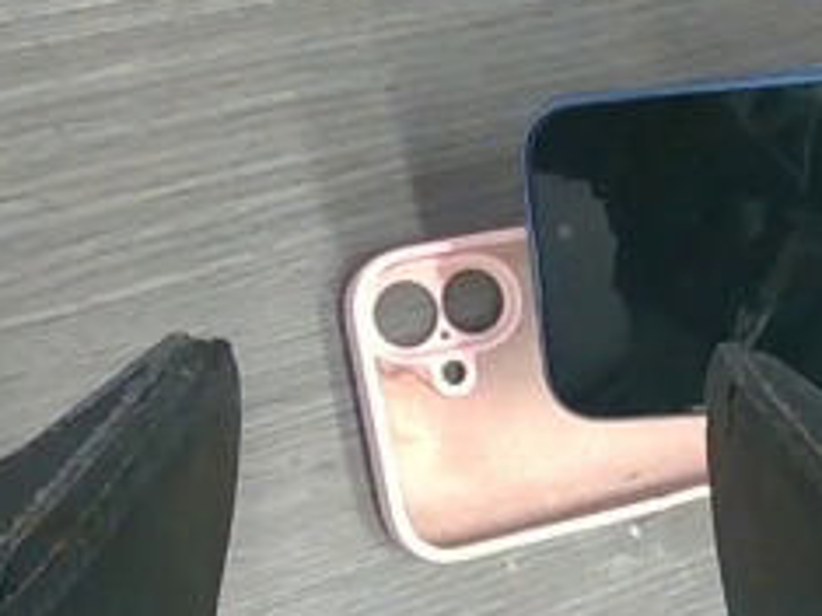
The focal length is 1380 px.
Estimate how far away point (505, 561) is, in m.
0.339
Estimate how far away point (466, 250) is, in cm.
34.2
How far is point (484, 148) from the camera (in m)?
0.352
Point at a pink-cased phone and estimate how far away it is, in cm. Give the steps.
Location: (484, 467)
Edges: (493, 233), (554, 535)
Apparent span = √((554 − 493)² + (535 − 233)²) = 308 px
Real span ≈ 7.7 cm
Distance from the camera = focal length × real span / apparent span = 1380 × 7.7 / 308 = 34.5 cm
